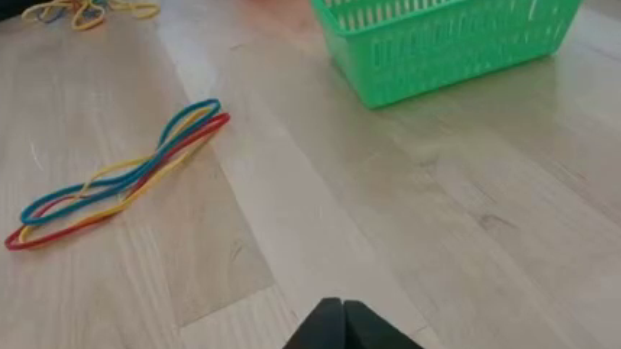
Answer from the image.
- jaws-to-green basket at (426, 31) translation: Right 0.055 m; up 0.071 m; forward 0.176 m
